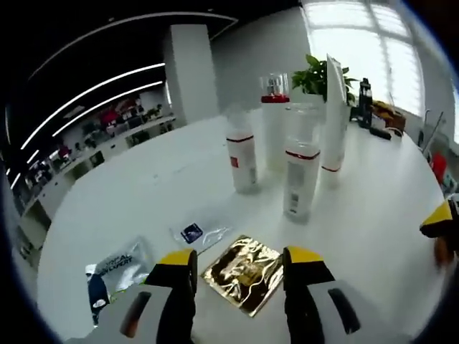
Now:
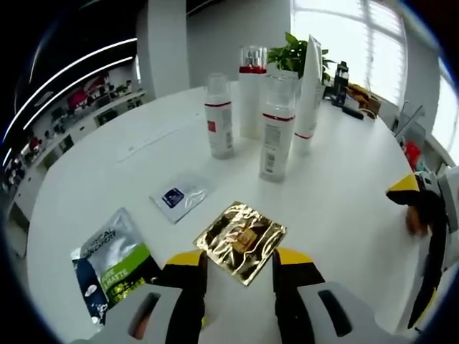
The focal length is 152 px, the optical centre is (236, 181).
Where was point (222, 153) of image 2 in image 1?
[246, 188]
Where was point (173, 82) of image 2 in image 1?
[203, 108]
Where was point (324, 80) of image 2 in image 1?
[349, 101]
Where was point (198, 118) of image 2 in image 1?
[224, 149]
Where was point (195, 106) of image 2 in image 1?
[221, 136]
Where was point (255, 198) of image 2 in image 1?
[278, 239]
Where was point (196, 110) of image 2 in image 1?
[222, 140]
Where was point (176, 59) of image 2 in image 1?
[205, 85]
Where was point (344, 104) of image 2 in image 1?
[371, 124]
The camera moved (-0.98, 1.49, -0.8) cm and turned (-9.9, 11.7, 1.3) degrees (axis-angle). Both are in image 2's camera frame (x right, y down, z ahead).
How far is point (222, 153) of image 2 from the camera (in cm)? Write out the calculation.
Same point in image 1: (246, 188)
Lens distortion: small
With the camera's turn undone = (246, 188) rotated by (9.9, -11.7, -1.3) degrees = (215, 162)
Parallax in y = 162 - 153 = 9 px, too small to triangulate
Depth by eye ≈ 21.7 cm
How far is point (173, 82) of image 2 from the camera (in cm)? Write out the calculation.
Same point in image 1: (203, 108)
Lens distortion: too large to triangulate
Depth by eye ≈ 197.2 cm
